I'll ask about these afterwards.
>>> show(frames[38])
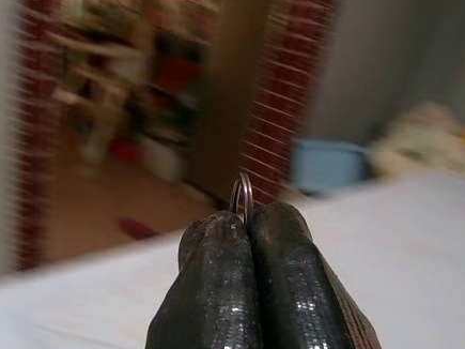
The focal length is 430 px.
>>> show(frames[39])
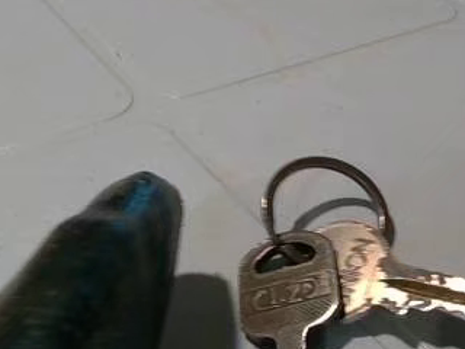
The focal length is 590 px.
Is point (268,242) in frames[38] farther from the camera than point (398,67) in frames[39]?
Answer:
No.
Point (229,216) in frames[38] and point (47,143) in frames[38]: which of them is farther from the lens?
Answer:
point (47,143) in frames[38]
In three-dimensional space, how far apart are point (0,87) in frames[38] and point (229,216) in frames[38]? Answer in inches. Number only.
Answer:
34
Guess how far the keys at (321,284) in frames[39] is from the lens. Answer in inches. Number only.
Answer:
4
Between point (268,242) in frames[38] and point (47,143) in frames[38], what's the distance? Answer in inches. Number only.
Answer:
35
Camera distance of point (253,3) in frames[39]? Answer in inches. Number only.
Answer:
8
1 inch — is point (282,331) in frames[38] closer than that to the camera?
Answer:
No.
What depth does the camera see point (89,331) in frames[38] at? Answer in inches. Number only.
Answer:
9
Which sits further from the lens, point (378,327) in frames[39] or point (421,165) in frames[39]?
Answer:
point (421,165) in frames[39]
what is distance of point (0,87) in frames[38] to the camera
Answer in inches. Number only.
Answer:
32
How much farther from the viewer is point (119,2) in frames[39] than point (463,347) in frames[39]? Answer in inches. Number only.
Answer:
5
